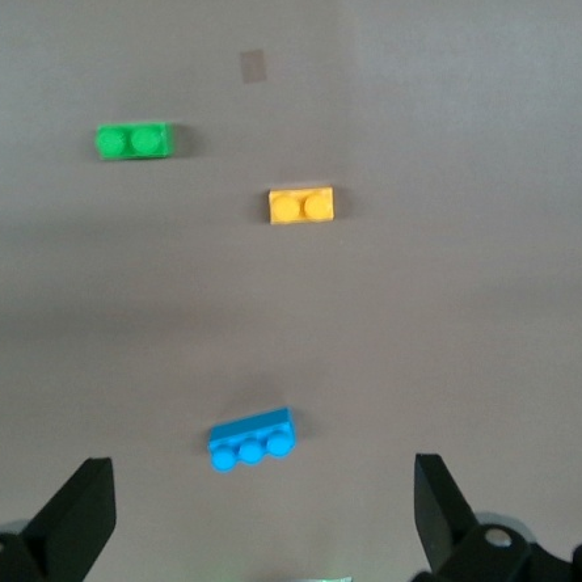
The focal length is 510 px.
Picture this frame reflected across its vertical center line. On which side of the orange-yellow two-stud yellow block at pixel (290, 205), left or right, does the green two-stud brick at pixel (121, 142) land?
right
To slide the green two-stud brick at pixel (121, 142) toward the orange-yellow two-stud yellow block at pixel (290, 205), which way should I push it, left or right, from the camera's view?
right
